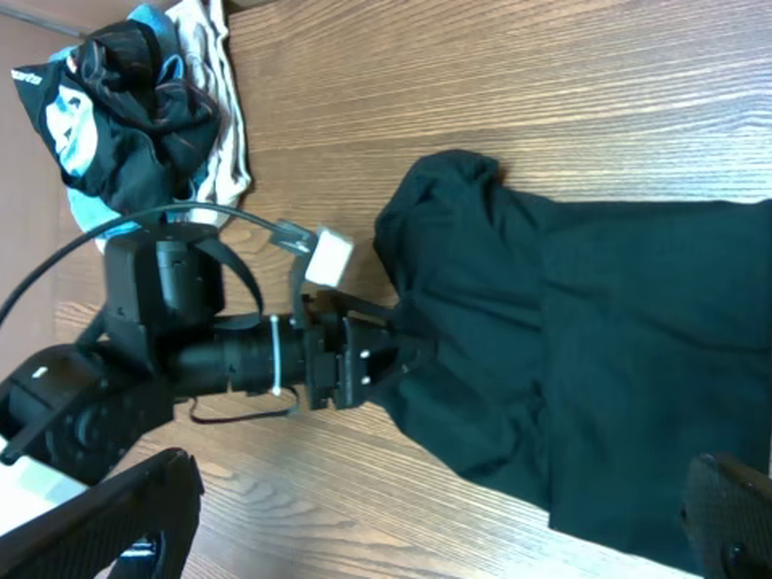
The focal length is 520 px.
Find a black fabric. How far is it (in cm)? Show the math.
Location: (594, 304)
Edge pixels: (546, 508), (595, 203)
Size in the image = √((595 − 546)² + (508 − 203)²) = 309 px
Actual size ≈ 23.5 cm
Distance = focal length × actual size ÷ size in the image = 520 × 23.5 ÷ 309 = 39.5 cm
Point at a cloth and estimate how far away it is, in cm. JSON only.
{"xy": [200, 24], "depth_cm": 60.7}
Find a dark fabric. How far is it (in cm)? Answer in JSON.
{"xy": [153, 123], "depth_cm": 52.6}
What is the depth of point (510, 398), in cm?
41.8
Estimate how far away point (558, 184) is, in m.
0.41
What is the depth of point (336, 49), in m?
0.53
